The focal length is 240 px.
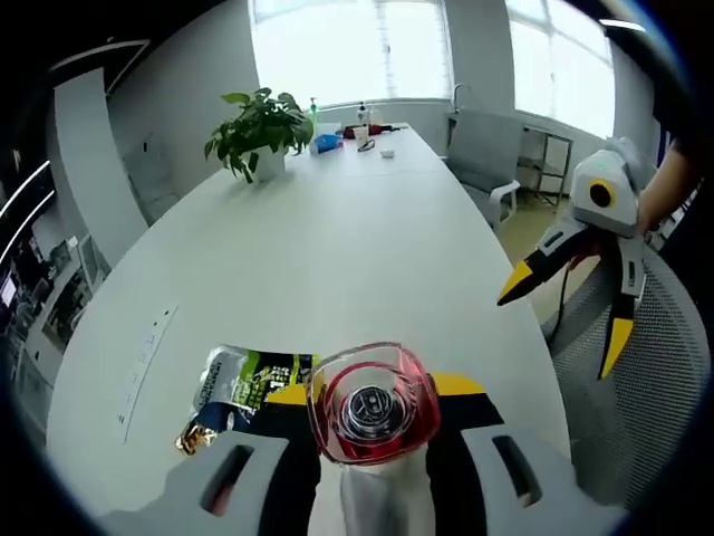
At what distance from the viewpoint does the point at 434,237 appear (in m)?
0.392

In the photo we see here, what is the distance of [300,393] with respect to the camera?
0.087 m

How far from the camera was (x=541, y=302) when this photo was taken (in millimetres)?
1127

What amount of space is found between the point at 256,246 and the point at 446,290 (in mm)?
361

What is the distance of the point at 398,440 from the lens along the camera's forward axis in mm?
67

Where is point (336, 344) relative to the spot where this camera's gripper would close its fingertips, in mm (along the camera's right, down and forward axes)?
(-27, 39, 139)

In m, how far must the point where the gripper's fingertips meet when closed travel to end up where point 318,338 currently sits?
0.158

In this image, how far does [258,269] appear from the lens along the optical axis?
0.382 meters

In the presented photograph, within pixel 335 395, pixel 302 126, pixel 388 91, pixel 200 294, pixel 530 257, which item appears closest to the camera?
pixel 335 395

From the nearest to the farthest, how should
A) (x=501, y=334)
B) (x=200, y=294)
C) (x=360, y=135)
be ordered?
(x=501, y=334)
(x=200, y=294)
(x=360, y=135)

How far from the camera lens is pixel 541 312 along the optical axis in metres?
1.077

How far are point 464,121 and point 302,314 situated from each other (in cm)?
145.1

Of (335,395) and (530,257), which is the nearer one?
(335,395)

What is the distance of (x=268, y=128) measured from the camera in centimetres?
59.3

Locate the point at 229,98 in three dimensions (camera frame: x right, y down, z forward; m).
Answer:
(-0.475, -0.605, 0.584)

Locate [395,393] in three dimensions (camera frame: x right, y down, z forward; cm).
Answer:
(1.3, 4.7, 7.9)

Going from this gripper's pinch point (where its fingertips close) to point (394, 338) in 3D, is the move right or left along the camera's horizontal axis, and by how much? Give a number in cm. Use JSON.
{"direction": "right", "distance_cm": 4.0}

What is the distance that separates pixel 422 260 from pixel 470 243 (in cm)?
9.7

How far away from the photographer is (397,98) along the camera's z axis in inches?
67.79

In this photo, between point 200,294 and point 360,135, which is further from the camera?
point 360,135

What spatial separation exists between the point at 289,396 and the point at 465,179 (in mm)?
1487

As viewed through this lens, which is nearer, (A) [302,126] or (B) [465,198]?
(B) [465,198]

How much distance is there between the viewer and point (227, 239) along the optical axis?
48.0 centimetres

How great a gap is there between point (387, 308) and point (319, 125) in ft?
3.262

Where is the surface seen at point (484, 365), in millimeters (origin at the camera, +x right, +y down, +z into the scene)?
(134, 107, 216)

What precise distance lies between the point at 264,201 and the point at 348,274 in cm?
41.1

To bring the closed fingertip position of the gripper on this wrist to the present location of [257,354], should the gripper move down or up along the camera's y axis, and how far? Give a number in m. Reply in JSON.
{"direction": "down", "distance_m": 0.056}
